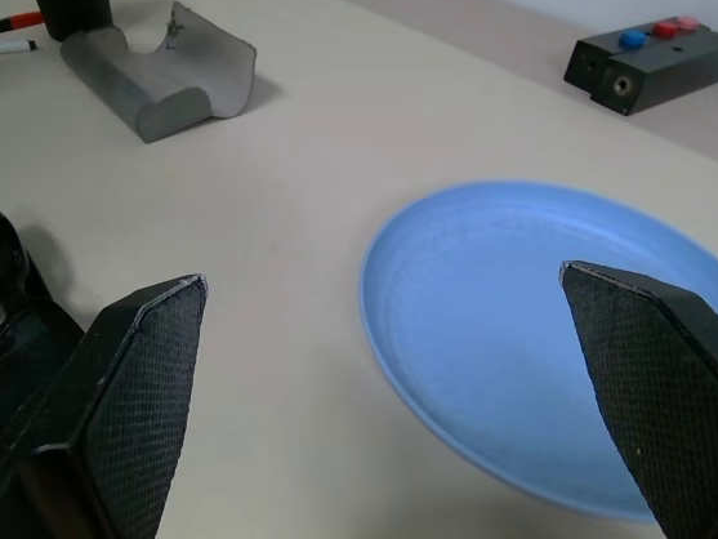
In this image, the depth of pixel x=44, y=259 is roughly 261 mm.
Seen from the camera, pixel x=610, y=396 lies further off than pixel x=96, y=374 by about 26 mm.
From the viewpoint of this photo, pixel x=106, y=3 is 462 mm away.
